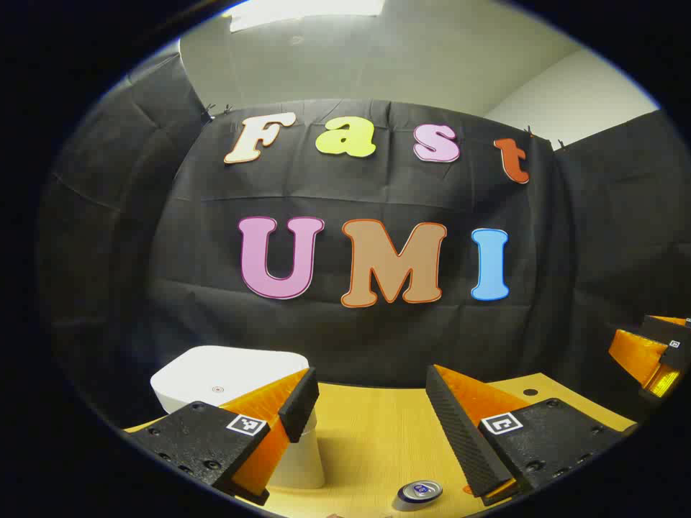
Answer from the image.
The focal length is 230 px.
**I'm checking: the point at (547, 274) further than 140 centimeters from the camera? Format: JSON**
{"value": false}

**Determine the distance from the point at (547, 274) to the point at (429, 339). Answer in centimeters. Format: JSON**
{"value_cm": 51.4}

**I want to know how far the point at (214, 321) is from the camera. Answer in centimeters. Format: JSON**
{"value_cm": 69.5}

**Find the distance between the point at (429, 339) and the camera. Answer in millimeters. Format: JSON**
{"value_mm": 646}

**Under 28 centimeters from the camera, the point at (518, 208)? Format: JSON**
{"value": false}

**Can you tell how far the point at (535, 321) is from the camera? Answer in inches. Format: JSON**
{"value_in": 22.7}

